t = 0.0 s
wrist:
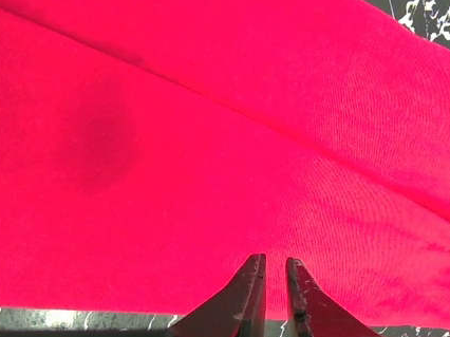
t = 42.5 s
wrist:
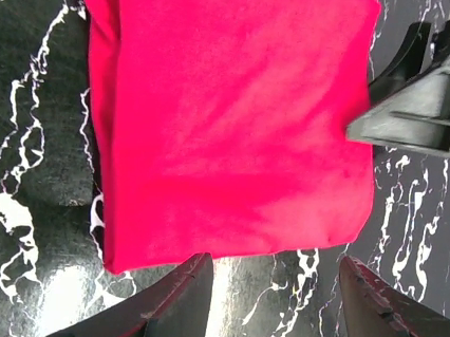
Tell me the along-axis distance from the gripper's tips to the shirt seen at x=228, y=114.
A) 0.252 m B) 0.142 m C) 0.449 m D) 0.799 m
B
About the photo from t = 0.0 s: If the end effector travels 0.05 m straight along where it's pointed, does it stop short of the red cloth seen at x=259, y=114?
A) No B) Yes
B
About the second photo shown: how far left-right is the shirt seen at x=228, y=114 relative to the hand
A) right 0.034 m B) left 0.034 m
B
